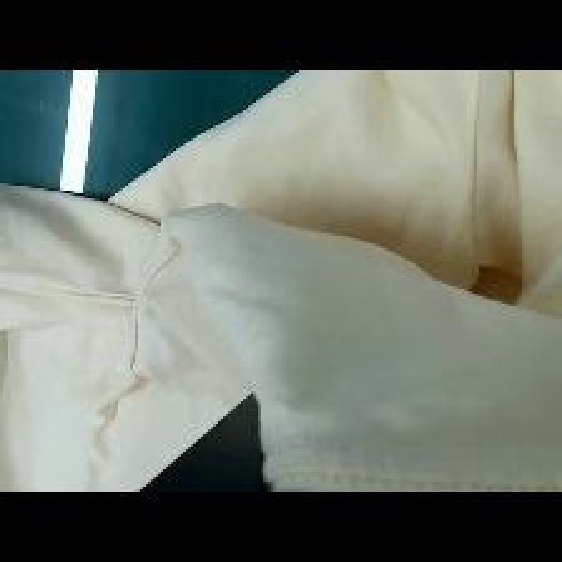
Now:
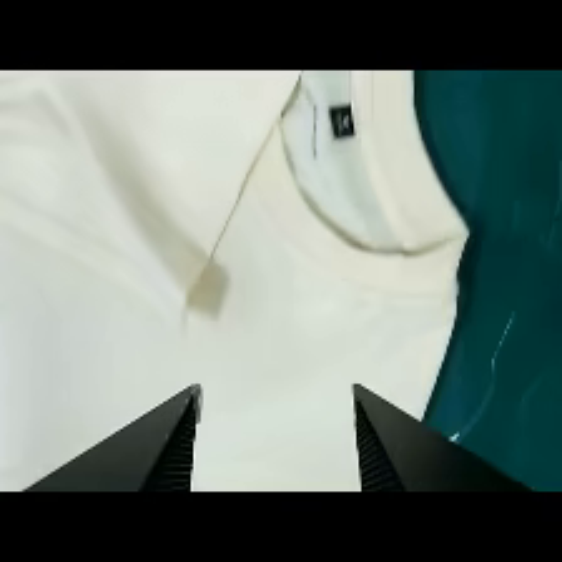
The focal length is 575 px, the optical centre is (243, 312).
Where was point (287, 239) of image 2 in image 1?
out of view
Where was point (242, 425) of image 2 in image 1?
out of view
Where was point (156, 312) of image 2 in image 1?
out of view
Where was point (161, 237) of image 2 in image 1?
out of view
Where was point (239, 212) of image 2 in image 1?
out of view
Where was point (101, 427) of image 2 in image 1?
out of view
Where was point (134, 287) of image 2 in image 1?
out of view
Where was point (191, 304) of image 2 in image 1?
out of view
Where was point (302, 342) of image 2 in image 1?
out of view
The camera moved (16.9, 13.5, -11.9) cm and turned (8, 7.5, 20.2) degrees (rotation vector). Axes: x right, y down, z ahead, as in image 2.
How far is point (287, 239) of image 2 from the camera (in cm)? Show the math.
Match in image 1: out of view, so can't triangulate
Depth ≈ 32.5 cm
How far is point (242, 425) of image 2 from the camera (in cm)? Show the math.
Match in image 1: out of view, so can't triangulate
Depth ≈ 36.2 cm
